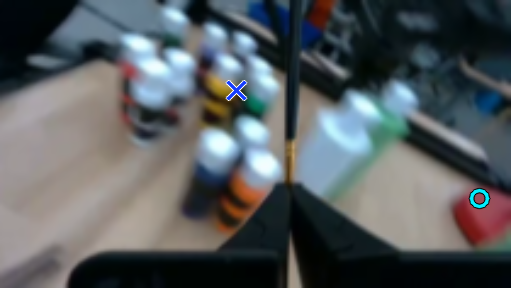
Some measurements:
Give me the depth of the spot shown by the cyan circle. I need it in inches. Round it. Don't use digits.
Seventeen inches.
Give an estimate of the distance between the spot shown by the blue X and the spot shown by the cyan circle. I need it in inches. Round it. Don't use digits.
Seventeen inches.
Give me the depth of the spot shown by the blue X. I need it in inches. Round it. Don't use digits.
Thirteen inches.
